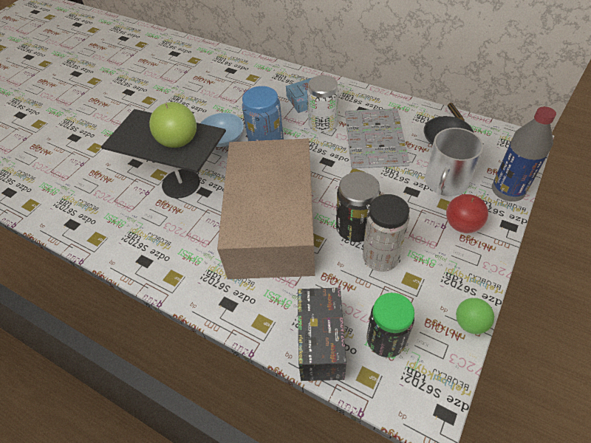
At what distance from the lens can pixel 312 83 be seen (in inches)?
37.43

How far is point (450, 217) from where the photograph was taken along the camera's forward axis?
0.81 metres

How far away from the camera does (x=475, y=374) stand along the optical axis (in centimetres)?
68.1

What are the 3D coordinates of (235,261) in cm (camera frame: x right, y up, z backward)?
(-10.2, -6.8, -75.7)

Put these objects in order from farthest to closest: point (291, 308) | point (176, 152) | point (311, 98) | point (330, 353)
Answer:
1. point (311, 98)
2. point (176, 152)
3. point (291, 308)
4. point (330, 353)

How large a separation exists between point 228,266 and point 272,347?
0.15m

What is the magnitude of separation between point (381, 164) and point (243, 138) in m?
0.32

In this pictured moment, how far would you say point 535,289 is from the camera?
1711 millimetres

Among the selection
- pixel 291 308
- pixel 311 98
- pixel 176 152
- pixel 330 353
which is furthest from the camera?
pixel 311 98

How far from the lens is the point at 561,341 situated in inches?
62.42

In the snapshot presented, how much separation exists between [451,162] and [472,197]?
7.4 centimetres

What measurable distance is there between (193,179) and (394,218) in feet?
1.50

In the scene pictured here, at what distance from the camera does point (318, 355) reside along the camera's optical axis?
63.7 cm

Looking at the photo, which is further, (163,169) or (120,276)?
(163,169)

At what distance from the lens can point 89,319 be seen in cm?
173.5

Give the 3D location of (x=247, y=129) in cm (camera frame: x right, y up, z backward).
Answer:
(-10.1, 19.5, -95.1)

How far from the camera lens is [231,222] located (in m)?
0.76

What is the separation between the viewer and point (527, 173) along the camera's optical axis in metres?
0.81

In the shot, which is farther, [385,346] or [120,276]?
[120,276]

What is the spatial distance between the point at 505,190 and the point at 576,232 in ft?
4.12

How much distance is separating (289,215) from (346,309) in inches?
7.31

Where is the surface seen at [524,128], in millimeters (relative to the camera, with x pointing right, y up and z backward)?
(396, 162, -778)
